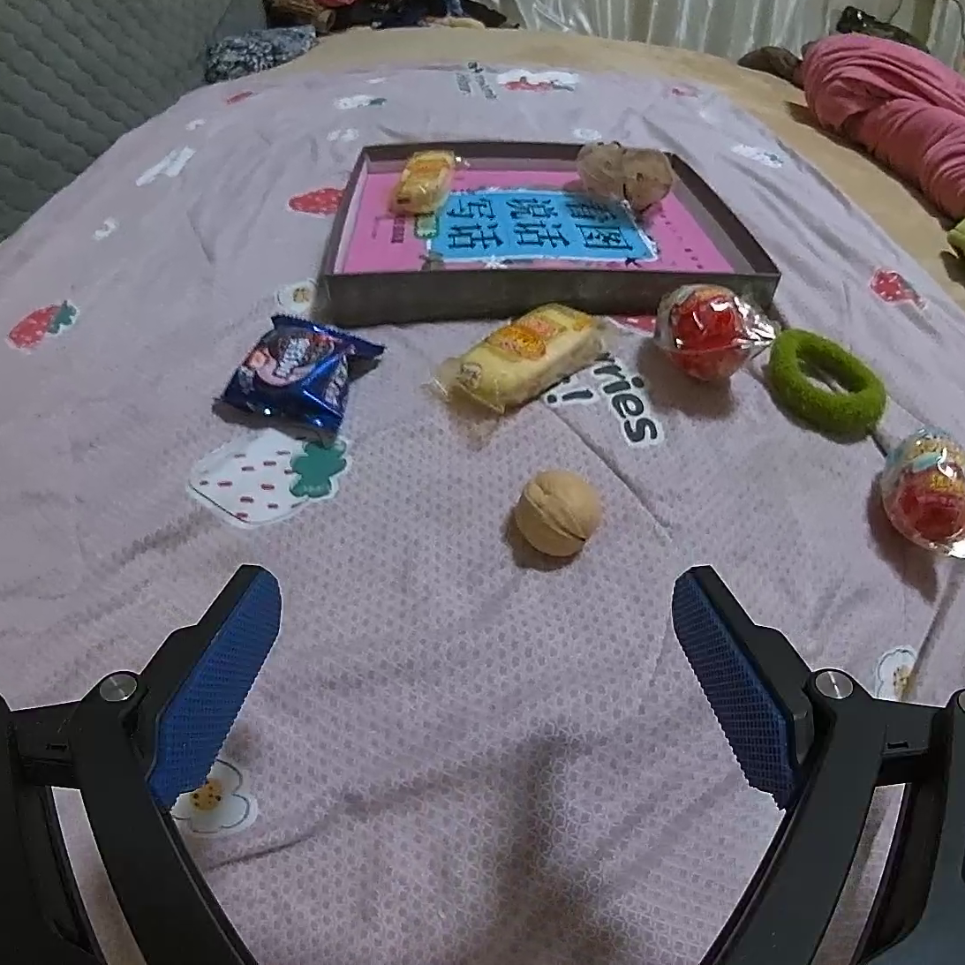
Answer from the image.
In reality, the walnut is 32 millimetres wide.
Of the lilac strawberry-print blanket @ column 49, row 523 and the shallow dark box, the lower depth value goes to the lilac strawberry-print blanket.
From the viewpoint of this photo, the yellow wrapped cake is 411 millimetres away.
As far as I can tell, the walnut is 204 millimetres from the camera.
